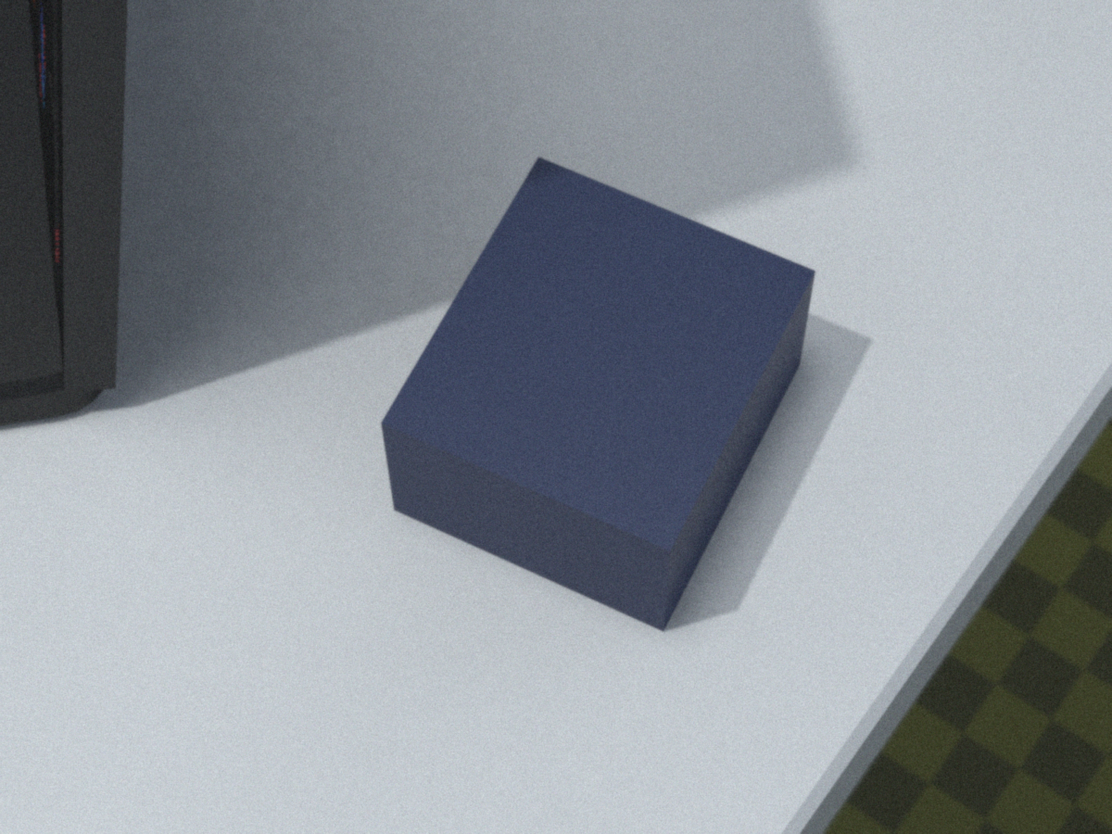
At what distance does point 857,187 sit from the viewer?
42.1 centimetres

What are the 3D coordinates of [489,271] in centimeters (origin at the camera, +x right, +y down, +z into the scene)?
(-1.0, -2.2, 37.9)

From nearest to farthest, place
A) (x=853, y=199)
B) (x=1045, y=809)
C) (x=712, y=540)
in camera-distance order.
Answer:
(x=712, y=540)
(x=853, y=199)
(x=1045, y=809)

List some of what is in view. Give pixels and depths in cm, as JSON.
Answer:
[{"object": "block", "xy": [598, 391], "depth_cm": 36.9}]

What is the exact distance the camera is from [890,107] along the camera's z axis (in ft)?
1.40

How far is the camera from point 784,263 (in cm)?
37.9

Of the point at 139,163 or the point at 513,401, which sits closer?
the point at 513,401

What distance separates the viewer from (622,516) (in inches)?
14.16

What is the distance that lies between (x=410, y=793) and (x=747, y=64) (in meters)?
0.14

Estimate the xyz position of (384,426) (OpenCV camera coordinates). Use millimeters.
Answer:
(-25, 1, 367)

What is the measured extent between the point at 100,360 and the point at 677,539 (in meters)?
0.10

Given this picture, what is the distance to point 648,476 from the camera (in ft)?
1.19

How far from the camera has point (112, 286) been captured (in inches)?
14.48

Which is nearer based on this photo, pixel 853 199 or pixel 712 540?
pixel 712 540

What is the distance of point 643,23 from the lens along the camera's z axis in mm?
436

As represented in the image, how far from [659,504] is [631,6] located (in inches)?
4.52

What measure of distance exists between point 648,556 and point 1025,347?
0.272 feet

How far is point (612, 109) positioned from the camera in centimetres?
42.8
